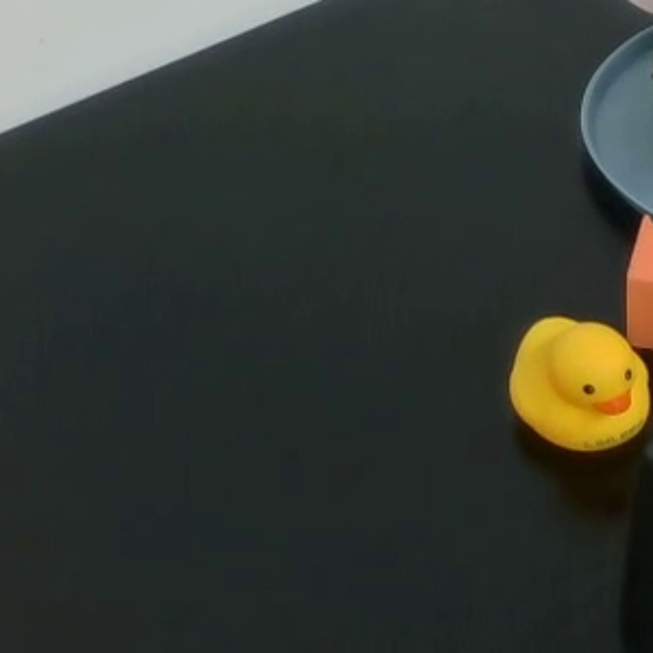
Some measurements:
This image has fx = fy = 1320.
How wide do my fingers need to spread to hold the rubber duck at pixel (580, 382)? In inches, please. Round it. 2 in
